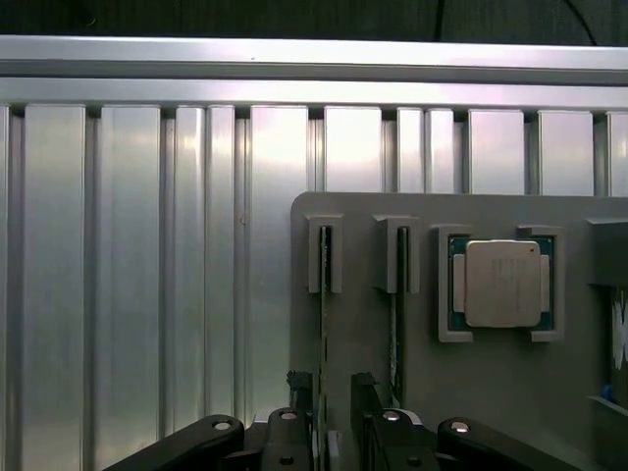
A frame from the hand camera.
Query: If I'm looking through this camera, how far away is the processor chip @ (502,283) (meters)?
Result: It's about 0.189 m away.
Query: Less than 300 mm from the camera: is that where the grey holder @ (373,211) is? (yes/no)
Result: yes
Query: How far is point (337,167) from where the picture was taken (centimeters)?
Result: About 20.8 cm.
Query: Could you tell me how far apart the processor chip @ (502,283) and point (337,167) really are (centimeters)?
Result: approx 10.2 cm
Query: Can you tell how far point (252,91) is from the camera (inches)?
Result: That's 8.2 in.
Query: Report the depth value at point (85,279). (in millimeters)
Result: I'd say 203 mm.
